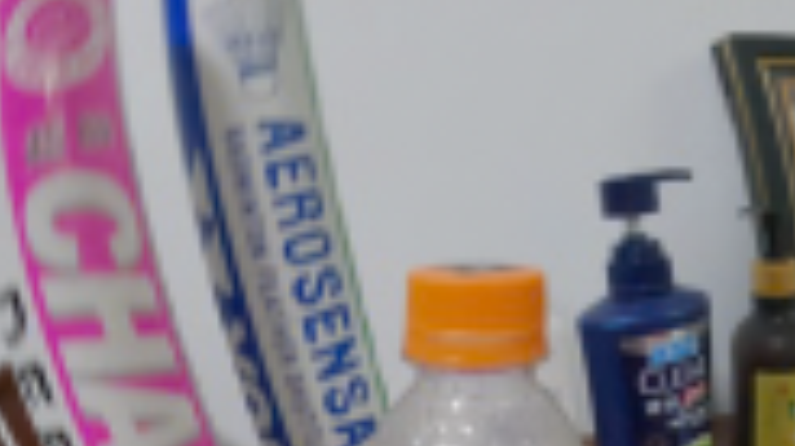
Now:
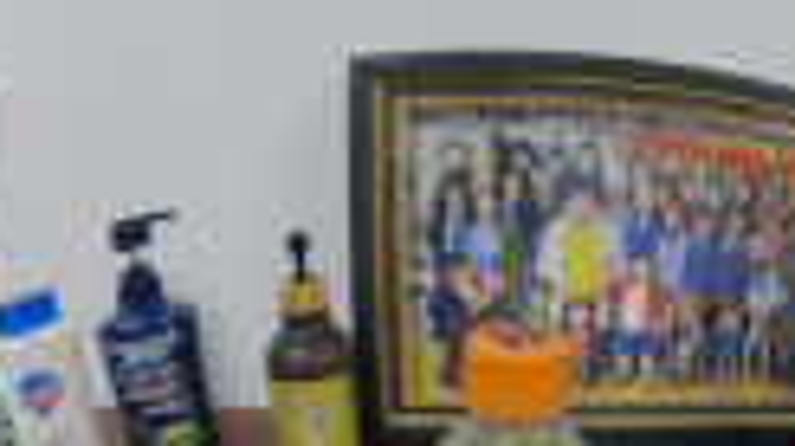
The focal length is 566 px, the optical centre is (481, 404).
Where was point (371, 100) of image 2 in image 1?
[760, 79]
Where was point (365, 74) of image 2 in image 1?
[750, 53]
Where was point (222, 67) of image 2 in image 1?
[544, 43]
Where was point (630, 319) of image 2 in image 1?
out of view
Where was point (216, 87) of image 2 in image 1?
[540, 64]
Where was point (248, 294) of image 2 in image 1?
hidden
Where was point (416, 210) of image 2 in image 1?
out of view
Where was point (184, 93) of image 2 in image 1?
[496, 71]
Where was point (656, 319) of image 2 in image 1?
out of view
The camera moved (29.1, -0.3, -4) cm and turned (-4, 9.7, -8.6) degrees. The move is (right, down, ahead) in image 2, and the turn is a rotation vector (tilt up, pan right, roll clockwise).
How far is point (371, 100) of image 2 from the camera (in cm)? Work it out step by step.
Match in image 1: (760, 79)
Lens distortion: too large to triangulate
Estimated depth ≈ 41.4 cm
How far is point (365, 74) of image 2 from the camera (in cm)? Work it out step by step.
Match in image 1: (750, 53)
Lens distortion: too large to triangulate
Estimated depth ≈ 40.5 cm
